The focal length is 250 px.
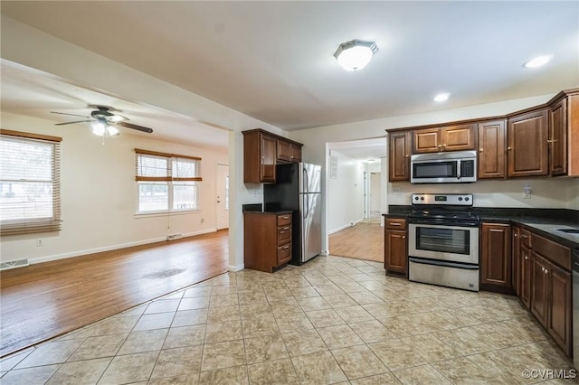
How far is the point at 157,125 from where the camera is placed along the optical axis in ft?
15.4

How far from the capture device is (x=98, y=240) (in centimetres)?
520

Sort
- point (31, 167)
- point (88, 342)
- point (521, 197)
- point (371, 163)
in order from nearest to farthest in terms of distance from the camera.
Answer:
1. point (88, 342)
2. point (521, 197)
3. point (31, 167)
4. point (371, 163)

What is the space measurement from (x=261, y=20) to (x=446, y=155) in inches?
123

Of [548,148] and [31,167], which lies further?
[31,167]

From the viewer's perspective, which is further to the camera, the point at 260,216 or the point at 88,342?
the point at 260,216

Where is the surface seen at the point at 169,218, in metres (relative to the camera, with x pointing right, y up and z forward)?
(-3.19, -0.69, 6.55)

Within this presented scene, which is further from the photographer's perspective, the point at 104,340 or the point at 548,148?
the point at 548,148

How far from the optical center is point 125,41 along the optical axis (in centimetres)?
210

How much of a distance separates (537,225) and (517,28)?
6.03 ft

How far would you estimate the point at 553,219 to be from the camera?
10.0 feet

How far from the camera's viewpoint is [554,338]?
197 cm

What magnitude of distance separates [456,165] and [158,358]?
4.09 metres

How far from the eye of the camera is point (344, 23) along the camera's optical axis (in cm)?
186

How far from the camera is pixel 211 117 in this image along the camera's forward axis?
11.6 ft

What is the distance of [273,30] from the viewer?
195cm

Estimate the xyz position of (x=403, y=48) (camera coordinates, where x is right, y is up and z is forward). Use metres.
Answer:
(1.01, 1.28, 2.18)

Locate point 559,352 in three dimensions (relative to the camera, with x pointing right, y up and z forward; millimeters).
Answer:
(2100, -1249, 1916)

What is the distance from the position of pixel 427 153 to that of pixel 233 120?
3015 millimetres

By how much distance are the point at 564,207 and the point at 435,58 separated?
272cm

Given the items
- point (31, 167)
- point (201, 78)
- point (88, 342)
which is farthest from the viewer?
point (31, 167)

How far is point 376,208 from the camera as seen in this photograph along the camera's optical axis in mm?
11984

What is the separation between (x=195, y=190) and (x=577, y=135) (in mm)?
7442
